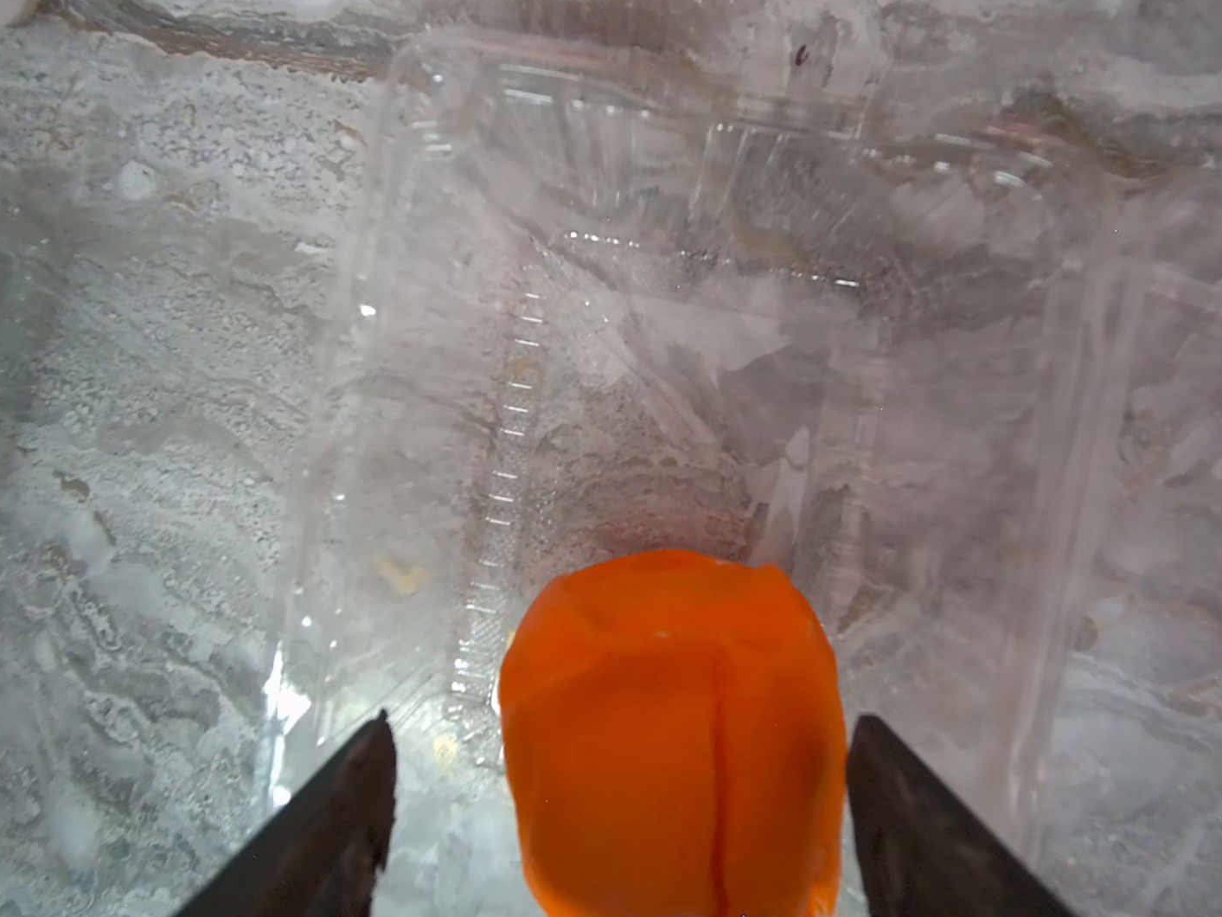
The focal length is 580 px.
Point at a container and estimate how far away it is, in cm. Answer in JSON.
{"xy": [713, 320], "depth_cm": 15.6}
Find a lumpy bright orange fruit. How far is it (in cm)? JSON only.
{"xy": [667, 692], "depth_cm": 9.9}
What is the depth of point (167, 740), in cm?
16.5
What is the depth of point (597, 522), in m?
0.158
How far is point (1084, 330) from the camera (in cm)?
15.1
